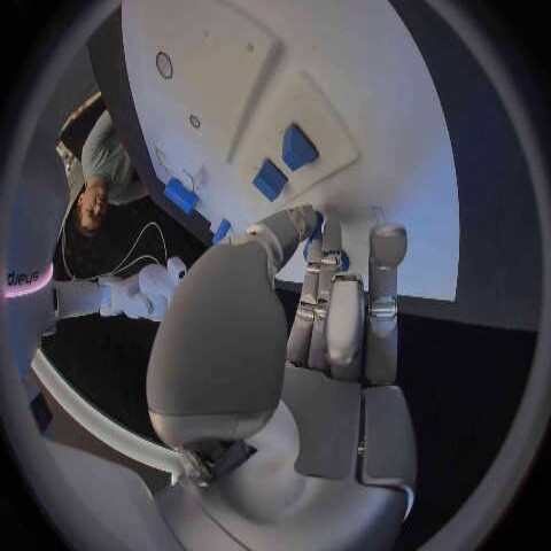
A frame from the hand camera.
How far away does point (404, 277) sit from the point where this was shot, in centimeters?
~14 centimeters.

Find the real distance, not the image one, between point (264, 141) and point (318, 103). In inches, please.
~2 inches.

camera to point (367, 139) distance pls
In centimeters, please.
~7 centimeters.

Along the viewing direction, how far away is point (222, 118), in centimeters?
~9 centimeters.

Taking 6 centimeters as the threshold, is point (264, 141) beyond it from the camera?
Yes.

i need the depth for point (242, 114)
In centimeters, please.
~8 centimeters.

